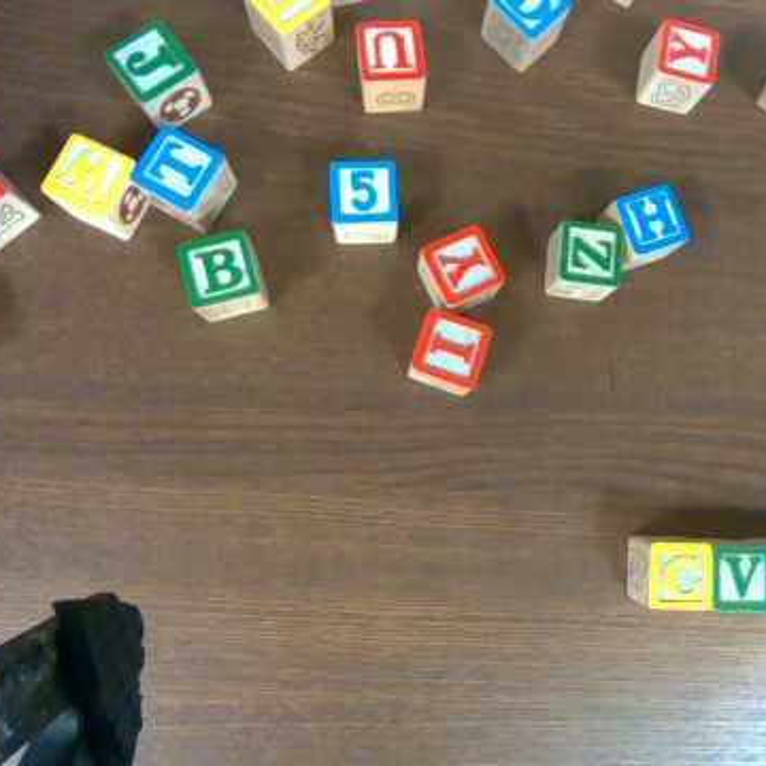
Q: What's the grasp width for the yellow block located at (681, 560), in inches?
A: About 1.1 inches, judging by the image.
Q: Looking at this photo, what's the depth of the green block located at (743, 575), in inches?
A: About 12.5 inches from the camera.
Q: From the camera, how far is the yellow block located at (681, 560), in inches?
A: About 12.4 inches from the camera.
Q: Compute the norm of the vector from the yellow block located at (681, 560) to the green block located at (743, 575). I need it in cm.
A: approx 3.1 centimetres
